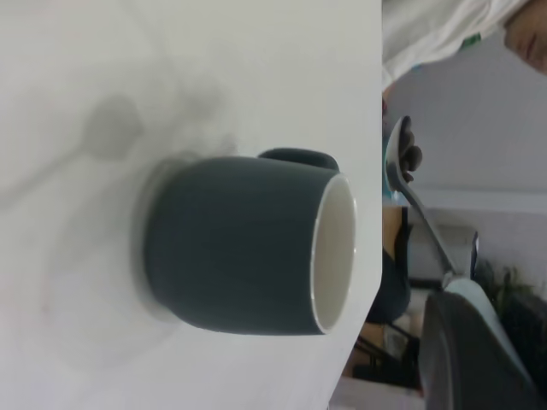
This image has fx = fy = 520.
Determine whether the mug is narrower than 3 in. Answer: nope
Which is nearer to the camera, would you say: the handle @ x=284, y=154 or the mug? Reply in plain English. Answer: The mug sits closer.
